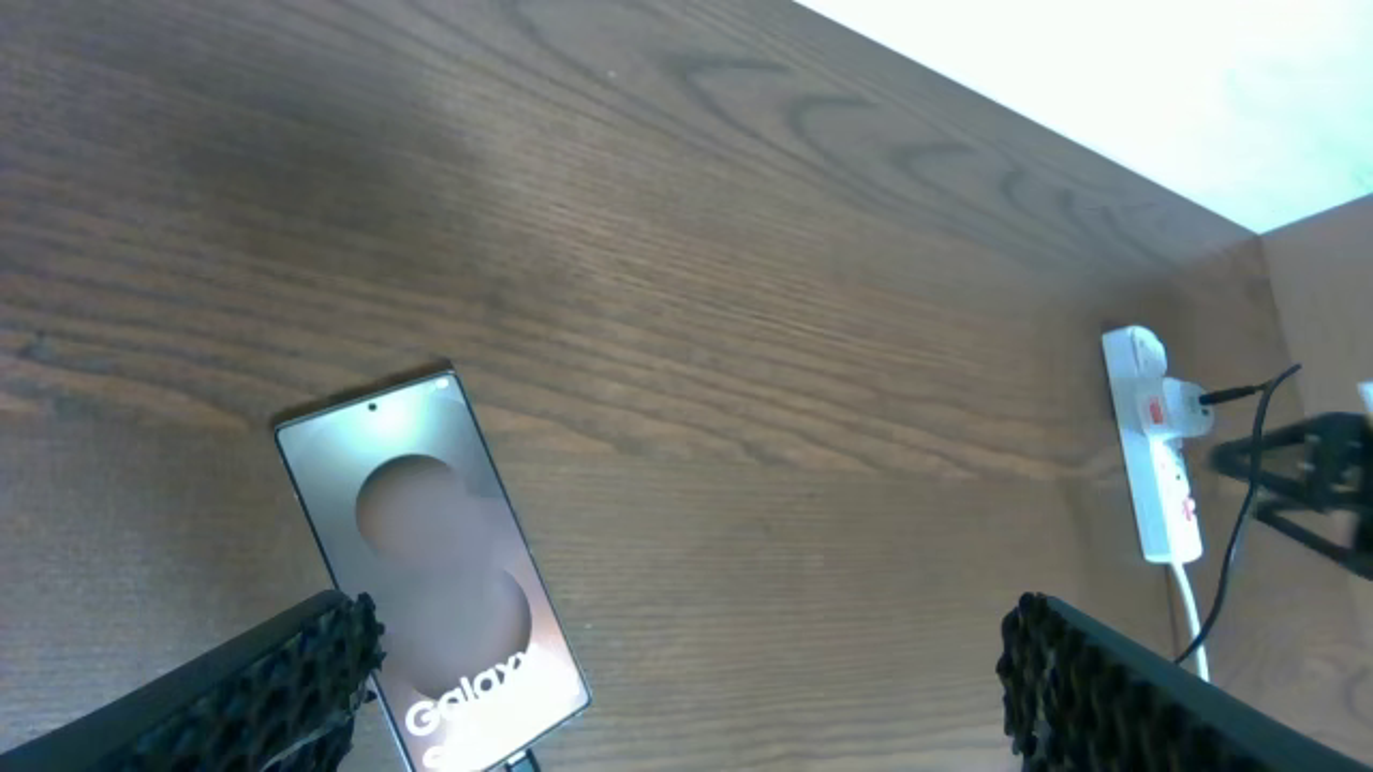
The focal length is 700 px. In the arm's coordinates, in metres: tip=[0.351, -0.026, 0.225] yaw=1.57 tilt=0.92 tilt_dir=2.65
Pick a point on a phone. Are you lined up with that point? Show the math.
Phone: pixel (402, 496)
Where the gripper would land if lowered vertically: (394, 620)
Offset right in the image ~ -0.004 m
Offset up in the image ~ 0.049 m
Image right, in the arm's axes = (cos(yaw), sin(yaw)) = (cos(1.57), sin(1.57)) = (0.001, 1.000)
Image up, in the arm's axes = (-sin(yaw), cos(yaw)) = (-1.000, 0.001)
Move = offset right * image right + offset up * image up = -0.004 * (0.001, 1.000) + 0.049 * (-1.000, 0.001) = (-0.049, -0.004) m
Target = tip + move = (0.351, -0.026) + (-0.049, -0.004) = (0.302, -0.030) m
Length of the move = sqrt((-0.049)**2 + (-0.004)**2) = 0.049 m
Lined up (within 0.02 m)? 0.049 >= 0.02, so no
